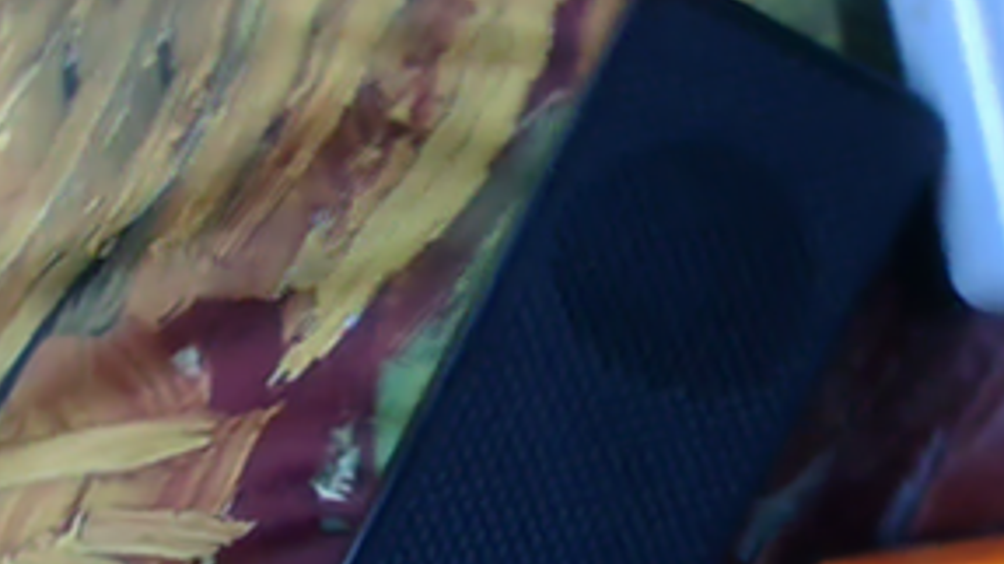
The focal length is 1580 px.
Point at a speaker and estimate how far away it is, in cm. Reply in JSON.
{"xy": [736, 183], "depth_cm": 26.9}
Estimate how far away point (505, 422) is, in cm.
27.1
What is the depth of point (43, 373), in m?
0.329
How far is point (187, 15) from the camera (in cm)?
32.9
